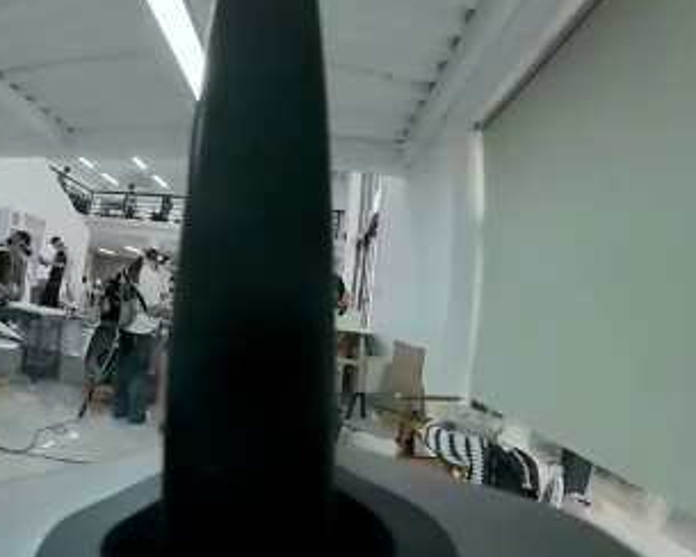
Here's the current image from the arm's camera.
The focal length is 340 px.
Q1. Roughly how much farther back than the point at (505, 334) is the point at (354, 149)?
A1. 1.48 m.

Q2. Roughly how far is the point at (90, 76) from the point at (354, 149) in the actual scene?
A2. 2.55 m.

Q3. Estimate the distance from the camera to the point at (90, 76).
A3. 2.10 m.

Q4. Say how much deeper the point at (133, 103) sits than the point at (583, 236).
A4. 1.20 m.

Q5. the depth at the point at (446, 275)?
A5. 2.35 m.

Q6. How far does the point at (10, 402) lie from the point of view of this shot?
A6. 1.94 m.

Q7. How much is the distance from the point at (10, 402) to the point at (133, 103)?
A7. 2.96 m.

